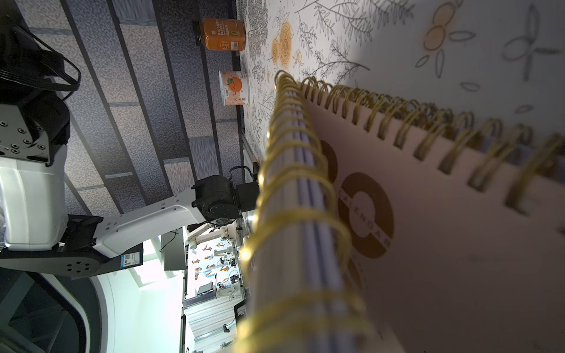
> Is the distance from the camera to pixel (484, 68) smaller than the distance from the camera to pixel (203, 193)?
yep
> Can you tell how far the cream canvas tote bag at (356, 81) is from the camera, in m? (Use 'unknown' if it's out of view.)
unknown
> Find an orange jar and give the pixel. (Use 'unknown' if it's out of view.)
(224, 33)
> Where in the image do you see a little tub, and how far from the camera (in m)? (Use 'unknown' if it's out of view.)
(234, 88), 0.469 m
